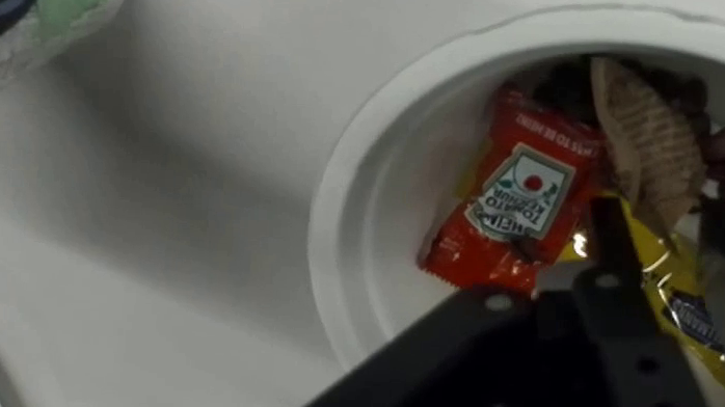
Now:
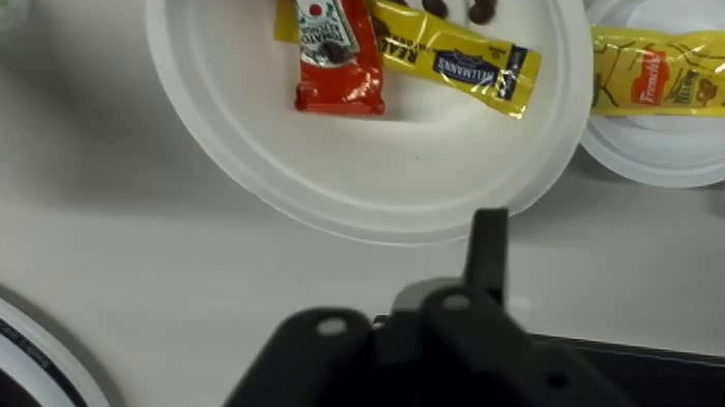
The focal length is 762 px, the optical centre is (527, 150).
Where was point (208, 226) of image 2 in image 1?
[235, 328]
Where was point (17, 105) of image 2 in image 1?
[50, 109]
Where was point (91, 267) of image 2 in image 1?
[64, 312]
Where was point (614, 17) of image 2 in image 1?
out of view
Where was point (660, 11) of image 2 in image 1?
out of view
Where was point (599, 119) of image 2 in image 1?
out of view
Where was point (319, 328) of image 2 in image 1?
on the gripper
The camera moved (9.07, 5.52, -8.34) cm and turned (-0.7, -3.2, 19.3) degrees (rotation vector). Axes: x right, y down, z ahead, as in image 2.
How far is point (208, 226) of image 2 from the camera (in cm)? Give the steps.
In image 1: (235, 328)
Lens distortion: small
Corrected for the turn = (235, 328) rotated by (0.7, 3.2, -19.3) degrees = (354, 393)
Parallax in y = 393 - 226 = 167 px
Pixels from centre = 393 - 150 = 243 px
Depth = (focal length * move down - pixels from centre * move ahead) / parallax = (762 * 5.52 - 243 * (-8.34)) / 167 = (4206.24 - (-2026.62)) / 167 = 6232.86 / 167 = 37.3 cm
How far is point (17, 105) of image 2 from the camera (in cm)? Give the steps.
In image 1: (50, 109)
Lens distortion: small
Corrected for the turn = (50, 109) rotated by (0.7, 3.2, -19.3) degrees = (118, 249)
Parallax in y = 249 - 105 = 144 px
Pixels from centre = 249 - 150 = 99 px
Depth = (focal length * move down - pixels from centre * move ahead) / parallax = (762 * 5.52 - 99 * (-8.34)) / 144 = (4206.24 - (-825.66)) / 144 = 5031.9 / 144 = 34.9 cm
